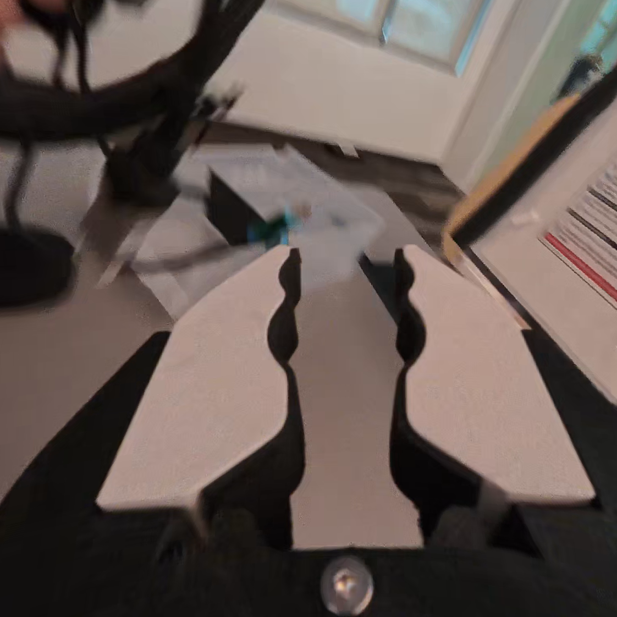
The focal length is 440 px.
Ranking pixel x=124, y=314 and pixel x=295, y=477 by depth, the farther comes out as pixel x=124, y=314.
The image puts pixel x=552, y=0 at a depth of 2.633m.
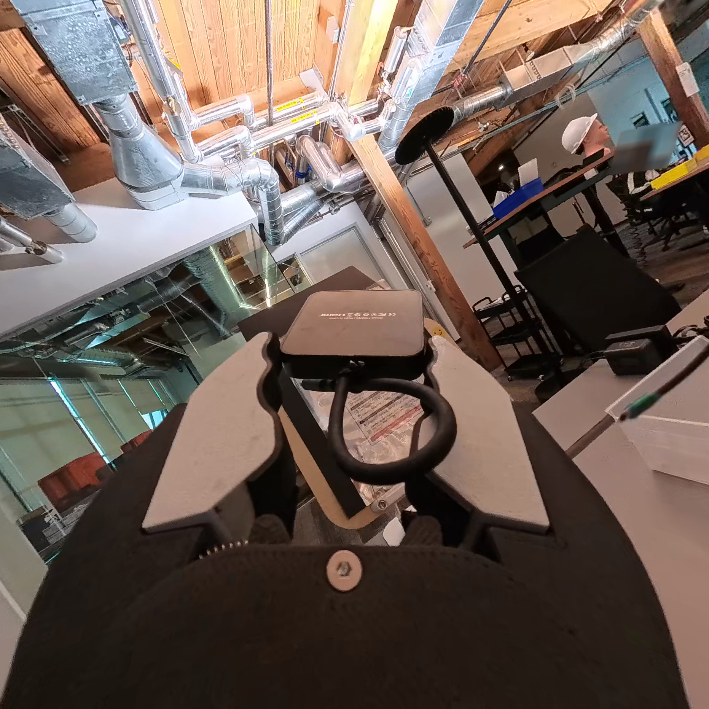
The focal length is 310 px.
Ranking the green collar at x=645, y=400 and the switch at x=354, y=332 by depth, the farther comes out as the green collar.
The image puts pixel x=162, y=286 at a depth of 3.979m.
